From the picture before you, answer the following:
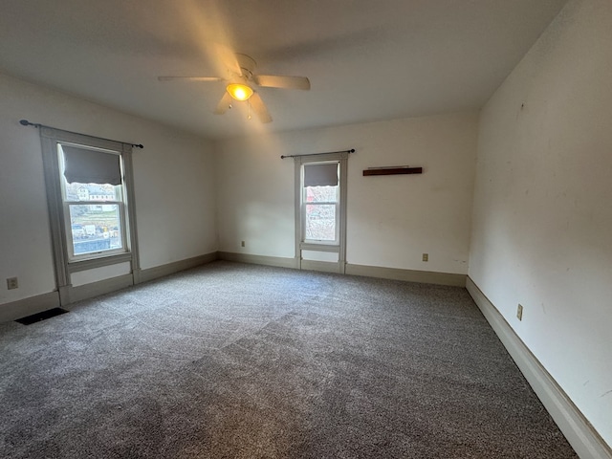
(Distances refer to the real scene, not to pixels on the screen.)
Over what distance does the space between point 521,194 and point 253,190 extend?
4.06 m

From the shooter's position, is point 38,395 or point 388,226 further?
point 388,226

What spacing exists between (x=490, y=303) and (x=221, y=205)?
15.6ft

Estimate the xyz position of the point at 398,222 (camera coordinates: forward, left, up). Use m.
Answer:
(3.98, -1.46, 0.11)

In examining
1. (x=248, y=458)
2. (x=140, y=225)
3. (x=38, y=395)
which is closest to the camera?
(x=248, y=458)

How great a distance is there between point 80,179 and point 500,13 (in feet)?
14.8

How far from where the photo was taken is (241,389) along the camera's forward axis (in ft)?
5.52

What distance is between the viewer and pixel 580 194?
139 cm

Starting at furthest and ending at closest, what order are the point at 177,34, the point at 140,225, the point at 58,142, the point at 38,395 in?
the point at 140,225 > the point at 58,142 > the point at 177,34 > the point at 38,395

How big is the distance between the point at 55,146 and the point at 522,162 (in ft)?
15.8

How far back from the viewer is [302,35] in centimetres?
193

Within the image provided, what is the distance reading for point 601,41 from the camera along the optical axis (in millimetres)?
1293

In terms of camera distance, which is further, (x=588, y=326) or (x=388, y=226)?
(x=388, y=226)

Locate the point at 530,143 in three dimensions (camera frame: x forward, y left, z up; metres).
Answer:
(1.98, -1.76, 0.67)

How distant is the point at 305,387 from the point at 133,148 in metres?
3.96

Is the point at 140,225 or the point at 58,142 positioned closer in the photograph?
the point at 58,142

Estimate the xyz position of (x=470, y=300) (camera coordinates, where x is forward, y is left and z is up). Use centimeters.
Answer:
(319, -209, -90)

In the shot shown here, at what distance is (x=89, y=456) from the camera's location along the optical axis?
1.23 m

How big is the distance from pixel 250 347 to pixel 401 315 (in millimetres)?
1672

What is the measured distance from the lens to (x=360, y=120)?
3.94 m

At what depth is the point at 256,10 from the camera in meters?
1.67

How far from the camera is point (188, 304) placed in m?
3.08

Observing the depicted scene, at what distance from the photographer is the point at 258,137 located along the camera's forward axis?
480 centimetres
